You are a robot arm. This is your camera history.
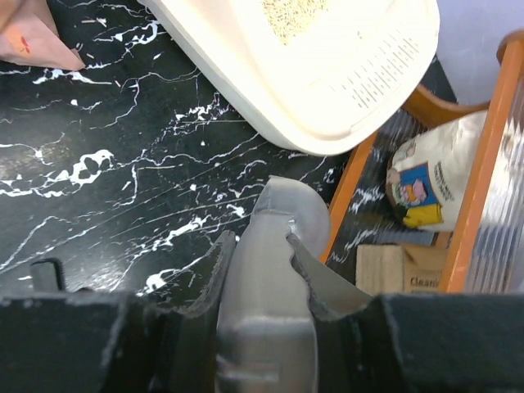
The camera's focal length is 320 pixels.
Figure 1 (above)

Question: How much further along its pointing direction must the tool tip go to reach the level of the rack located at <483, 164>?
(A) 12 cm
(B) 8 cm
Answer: (A) 12 cm

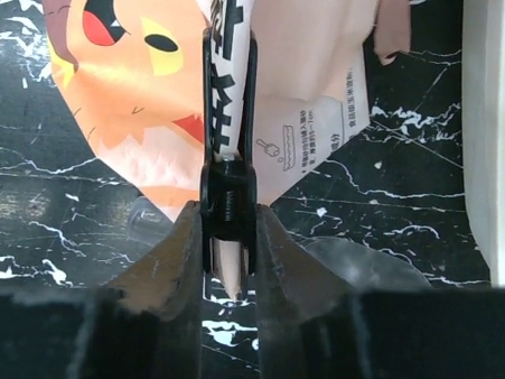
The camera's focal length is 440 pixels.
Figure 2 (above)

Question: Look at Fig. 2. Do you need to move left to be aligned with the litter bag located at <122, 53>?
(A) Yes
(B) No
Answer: (A) Yes

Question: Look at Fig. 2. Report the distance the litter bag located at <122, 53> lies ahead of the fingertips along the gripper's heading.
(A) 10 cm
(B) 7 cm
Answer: (B) 7 cm

